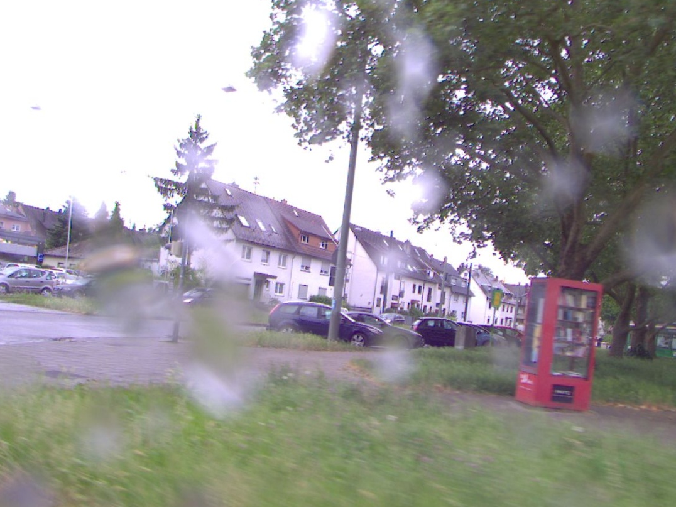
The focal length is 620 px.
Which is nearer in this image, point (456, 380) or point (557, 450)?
point (557, 450)

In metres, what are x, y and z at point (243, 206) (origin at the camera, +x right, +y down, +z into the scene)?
(-9.61, -4.54, 63.85)

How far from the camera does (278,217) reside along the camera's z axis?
68.4 meters

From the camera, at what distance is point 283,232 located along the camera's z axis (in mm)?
67138

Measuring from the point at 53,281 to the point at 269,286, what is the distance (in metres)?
24.0

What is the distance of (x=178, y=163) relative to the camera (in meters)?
53.4

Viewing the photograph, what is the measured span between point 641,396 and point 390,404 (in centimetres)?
801

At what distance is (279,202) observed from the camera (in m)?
72.0

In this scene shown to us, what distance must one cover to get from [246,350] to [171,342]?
7.39 feet

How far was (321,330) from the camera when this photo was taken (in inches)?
892

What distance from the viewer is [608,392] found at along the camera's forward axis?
1250 cm

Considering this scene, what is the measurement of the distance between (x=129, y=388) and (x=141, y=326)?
14905 millimetres

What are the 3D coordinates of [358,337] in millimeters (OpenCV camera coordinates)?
(759, 3022, 22845)

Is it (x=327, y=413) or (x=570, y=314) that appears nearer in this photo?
(x=327, y=413)

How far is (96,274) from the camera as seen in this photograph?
199 feet

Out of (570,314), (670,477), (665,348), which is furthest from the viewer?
(665,348)

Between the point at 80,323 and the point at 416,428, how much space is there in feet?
56.4

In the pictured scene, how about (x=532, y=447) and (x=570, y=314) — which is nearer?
(x=532, y=447)

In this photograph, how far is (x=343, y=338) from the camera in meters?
22.6

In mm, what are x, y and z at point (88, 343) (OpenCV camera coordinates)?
(-6197, 2157, 15430)

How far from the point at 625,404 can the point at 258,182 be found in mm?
60514

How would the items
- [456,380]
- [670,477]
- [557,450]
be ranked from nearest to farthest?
1. [670,477]
2. [557,450]
3. [456,380]

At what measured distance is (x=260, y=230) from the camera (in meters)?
63.0
